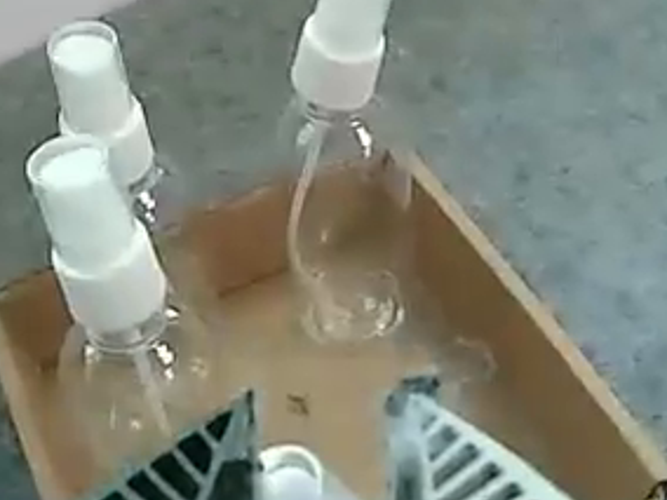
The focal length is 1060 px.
- Give the depth of the box near (571, 390) relative to the camera. Tell me briefly.
- 31 centimeters.
- please estimate depth for point (585, 149)
Answer in a sentence.
- I'd say 42 centimeters.
- How much distance separates the camera from point (322, 362)? Answer in a sentence.
- It's roughly 36 centimeters from the lens.
- Which of point (113, 498) and point (261, 350) is at the front, depth-wise? Tell me briefly.
- Point (113, 498), I think.
- How far apart, point to point, are the box near (571, 390) and point (113, 498)? Tell me briefly.
- ~22 centimeters
- Which object has the greater depth, point (548, 193) or point (144, 320)? Answer in a sentence.
- That would be point (548, 193).
